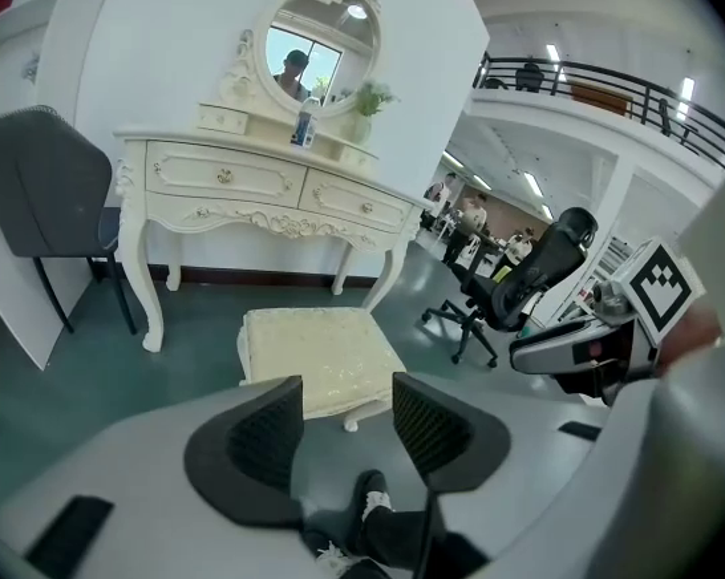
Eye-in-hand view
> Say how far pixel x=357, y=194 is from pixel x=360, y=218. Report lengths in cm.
8.0
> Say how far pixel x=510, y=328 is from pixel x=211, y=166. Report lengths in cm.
170.7
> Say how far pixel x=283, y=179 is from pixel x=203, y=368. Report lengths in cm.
71.0
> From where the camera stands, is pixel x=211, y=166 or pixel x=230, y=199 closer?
pixel x=211, y=166
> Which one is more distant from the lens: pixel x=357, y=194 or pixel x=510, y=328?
pixel x=510, y=328
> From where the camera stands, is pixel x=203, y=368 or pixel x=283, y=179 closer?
pixel x=283, y=179
